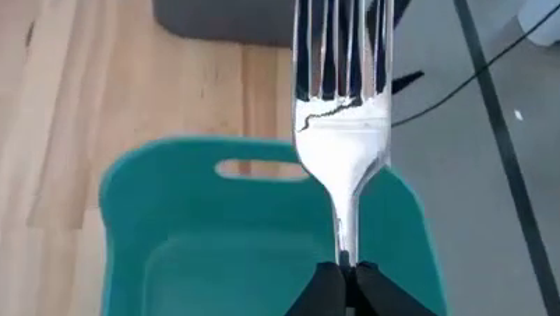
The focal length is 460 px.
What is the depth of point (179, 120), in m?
0.29
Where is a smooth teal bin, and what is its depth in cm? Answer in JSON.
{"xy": [145, 298], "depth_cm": 23.1}
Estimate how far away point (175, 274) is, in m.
0.24
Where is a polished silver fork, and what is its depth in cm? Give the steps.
Position in the image: (341, 46)
Opposite edges: (294, 103), (390, 106)
Apparent size = √((390 - 294)² + (106 - 103)²) = 96 px
Physical size ≈ 2.4 cm
Depth = focal length × physical size / apparent size = 460 × 2.4 / 96 = 11.5 cm
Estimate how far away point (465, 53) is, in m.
1.74
